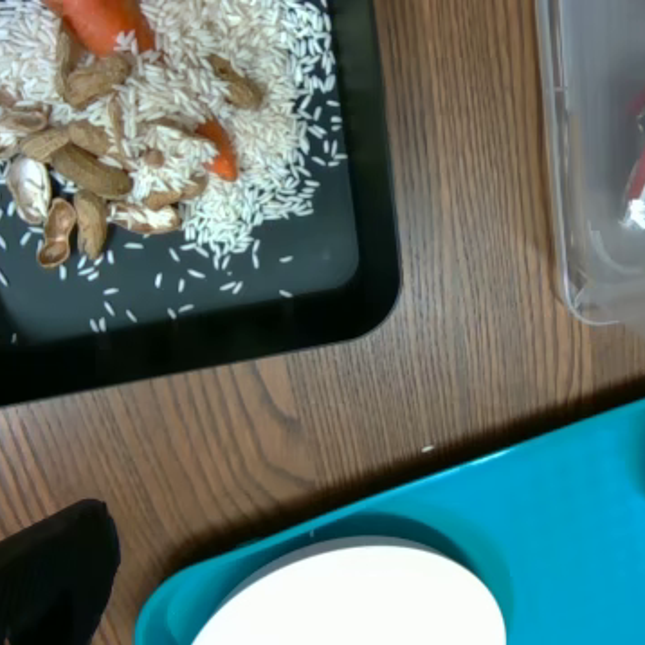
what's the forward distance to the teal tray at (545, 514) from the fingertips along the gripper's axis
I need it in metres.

0.191 metres.

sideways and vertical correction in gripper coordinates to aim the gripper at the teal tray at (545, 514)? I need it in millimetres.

Right: 88 millimetres, then down: 180 millimetres.

